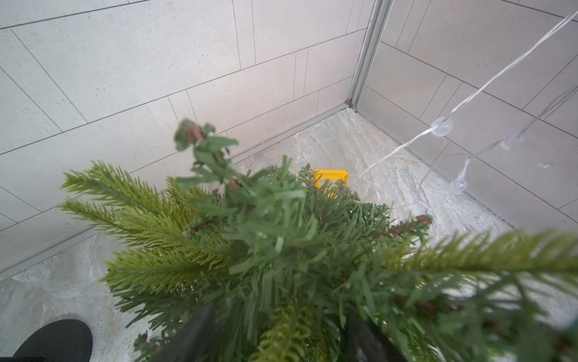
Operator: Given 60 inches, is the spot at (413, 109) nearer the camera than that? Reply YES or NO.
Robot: YES
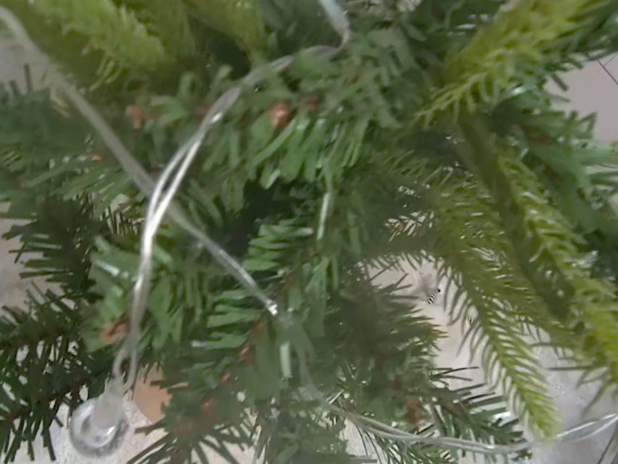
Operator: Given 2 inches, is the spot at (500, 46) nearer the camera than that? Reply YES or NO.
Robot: NO
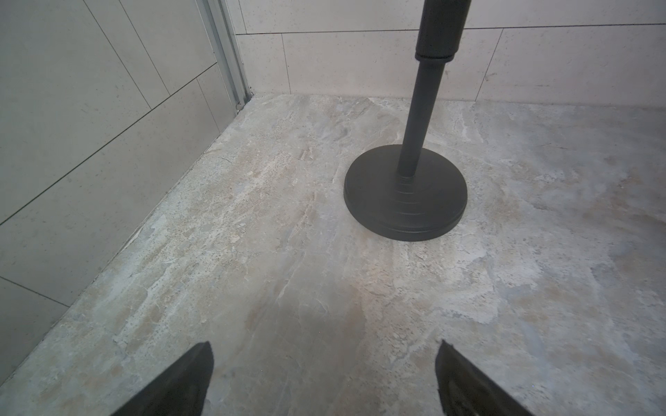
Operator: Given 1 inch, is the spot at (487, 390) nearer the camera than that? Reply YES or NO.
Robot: NO
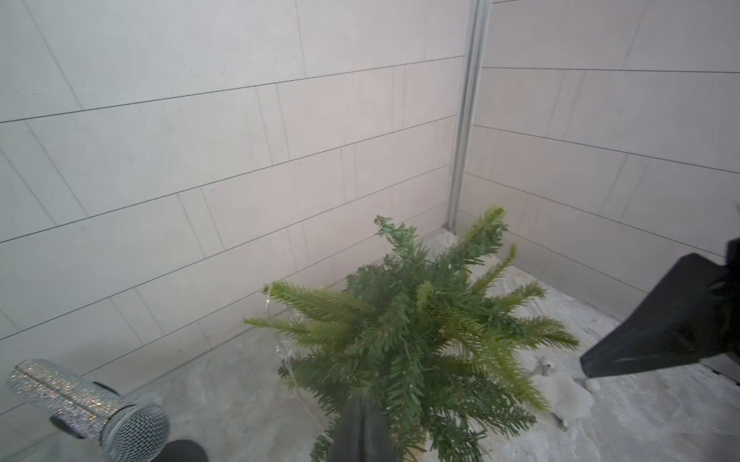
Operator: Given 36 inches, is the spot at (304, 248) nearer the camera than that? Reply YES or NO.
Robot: YES
